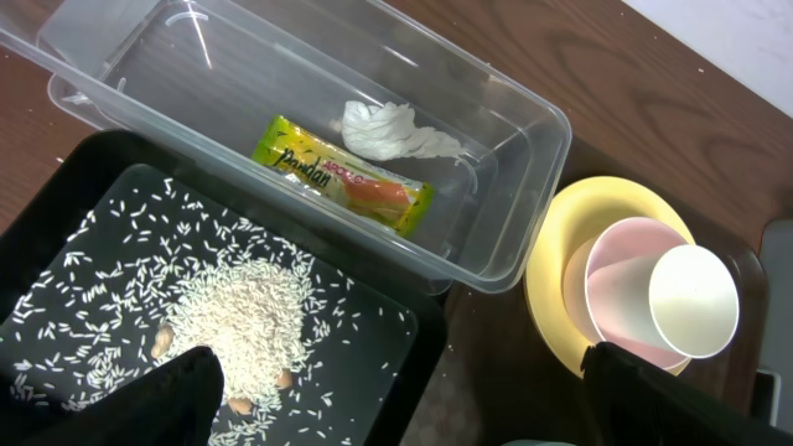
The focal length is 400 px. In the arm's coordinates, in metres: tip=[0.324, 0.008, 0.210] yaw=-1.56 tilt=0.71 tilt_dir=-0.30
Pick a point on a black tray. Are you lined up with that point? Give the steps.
Black tray: at (78, 243)
Where the gripper would land if lowered straight down: (322, 327)
Offset right in the picture ≈ -0.167 m
Offset up in the picture ≈ 0.054 m
Picture right, in the arm's axes = (cos(yaw), sin(yaw)) = (cos(-1.56), sin(-1.56)) = (0.011, -1.000)
Picture up, in the arm's axes = (-sin(yaw), cos(yaw)) = (1.000, 0.011)
Move = offset right * picture right + offset up * picture up = -0.167 * (0.011, -1.000) + 0.054 * (1.000, 0.011) = (0.052, 0.168) m
New position = tip + move = (0.324, 0.008) + (0.052, 0.168) = (0.376, 0.176) m
Length of the move = sqrt(0.052^2 + 0.168^2) = 0.176 m
Lined up (within 0.02 m)? 0.176 >= 0.02, so no
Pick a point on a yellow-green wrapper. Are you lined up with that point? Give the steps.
Yellow-green wrapper: at (341, 174)
Where the gripper would land if lowered straight down: (322, 327)
Offset right in the picture ≈ 0.007 m
Offset up in the picture ≈ 0.114 m
Picture right, in the arm's axes = (cos(yaw), sin(yaw)) = (cos(-1.56), sin(-1.56)) = (0.011, -1.000)
Picture up, in the arm's axes = (-sin(yaw), cos(yaw)) = (1.000, 0.011)
Move = offset right * picture right + offset up * picture up = 0.007 * (0.011, -1.000) + 0.114 * (1.000, 0.011) = (0.114, -0.006) m
New position = tip + move = (0.324, 0.008) + (0.114, -0.006) = (0.438, 0.002) m
Length of the move = sqrt(0.114^2 + (-0.006)^2) = 0.114 m
Lined up (within 0.02 m)? 0.114 >= 0.02, so no
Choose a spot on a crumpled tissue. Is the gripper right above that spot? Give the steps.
Crumpled tissue: at (390, 130)
Where the gripper would land if lowered straight down: (322, 327)
Offset right in the picture ≈ 0.041 m
Offset up in the picture ≈ 0.146 m
Picture right, in the arm's axes = (cos(yaw), sin(yaw)) = (cos(-1.56), sin(-1.56)) = (0.011, -1.000)
Picture up, in the arm's axes = (-sin(yaw), cos(yaw)) = (1.000, 0.011)
Move = offset right * picture right + offset up * picture up = 0.041 * (0.011, -1.000) + 0.146 * (1.000, 0.011) = (0.146, -0.039) m
New position = tip + move = (0.324, 0.008) + (0.146, -0.039) = (0.470, -0.031) m
Length of the move = sqrt(0.146^2 + (-0.039)^2) = 0.151 m
Lined up (within 0.02 m)? 0.151 >= 0.02, so no
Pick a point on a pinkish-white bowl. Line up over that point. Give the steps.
Pinkish-white bowl: at (615, 285)
Where the gripper would land if lowered straight down: (322, 327)
Offset right in the picture ≈ 0.210 m
Offset up in the picture ≈ 0.033 m
Picture right, in the arm's axes = (cos(yaw), sin(yaw)) = (cos(-1.56), sin(-1.56)) = (0.011, -1.000)
Picture up, in the arm's axes = (-sin(yaw), cos(yaw)) = (1.000, 0.011)
Move = offset right * picture right + offset up * picture up = 0.210 * (0.011, -1.000) + 0.033 * (1.000, 0.011) = (0.035, -0.210) m
New position = tip + move = (0.324, 0.008) + (0.035, -0.210) = (0.359, -0.202) m
Length of the move = sqrt(0.035^2 + (-0.210)^2) = 0.213 m
Lined up to begin with (within 0.02 m)? 0.213 >= 0.02, so no
